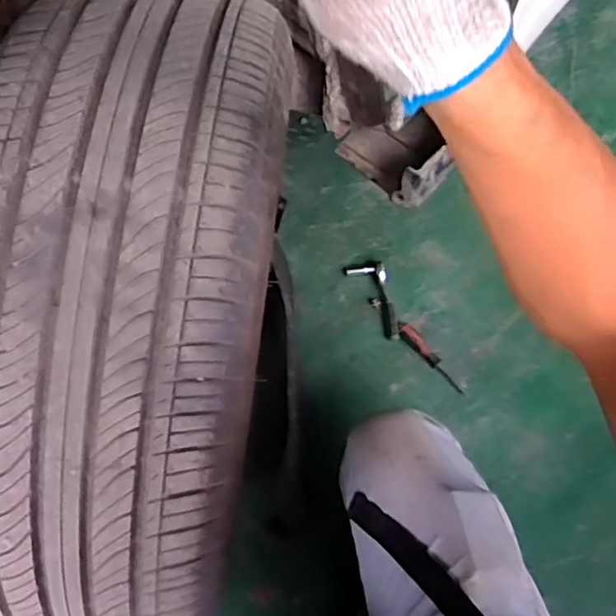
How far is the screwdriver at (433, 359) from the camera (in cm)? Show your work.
Edges: (397, 326), (463, 392)
True size parallel to the image plane ≈ 15.8 cm
Size in the image = √((463 − 397)² + (392 − 326)²) = 93 px
Focal length ≈ 610 px
Distance from the camera = focal length × true size / size in the image = 610 × 15.8 / 93 = 103.6 cm
